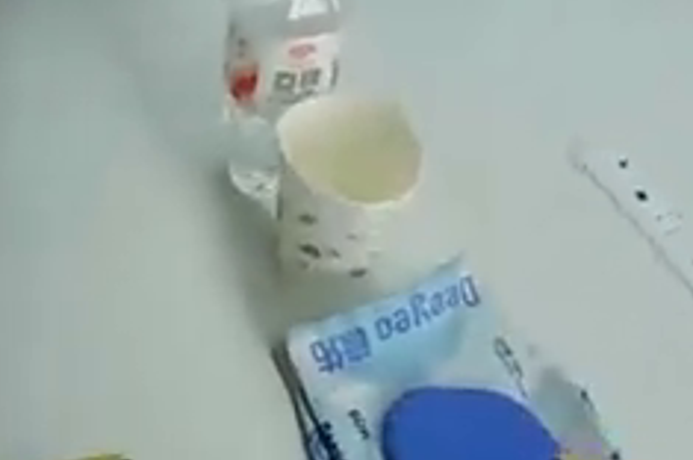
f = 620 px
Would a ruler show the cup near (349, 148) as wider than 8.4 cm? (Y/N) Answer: N
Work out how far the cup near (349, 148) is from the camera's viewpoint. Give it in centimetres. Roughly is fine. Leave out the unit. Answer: 29
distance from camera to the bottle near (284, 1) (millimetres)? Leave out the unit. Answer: 275
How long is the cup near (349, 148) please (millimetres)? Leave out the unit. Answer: 88
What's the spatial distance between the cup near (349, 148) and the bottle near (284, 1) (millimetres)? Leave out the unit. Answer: 74
